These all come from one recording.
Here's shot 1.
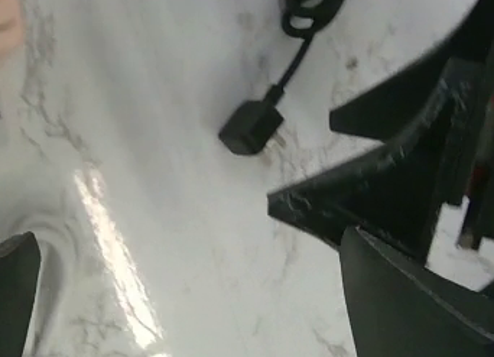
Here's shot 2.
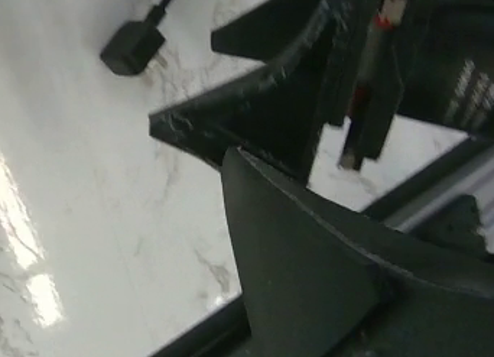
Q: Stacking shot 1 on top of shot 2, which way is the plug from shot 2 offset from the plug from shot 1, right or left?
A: Left
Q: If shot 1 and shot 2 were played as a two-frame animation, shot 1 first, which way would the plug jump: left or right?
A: Left
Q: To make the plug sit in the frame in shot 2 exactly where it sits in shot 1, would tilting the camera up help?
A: Yes
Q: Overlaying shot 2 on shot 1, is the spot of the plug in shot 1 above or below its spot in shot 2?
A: Below
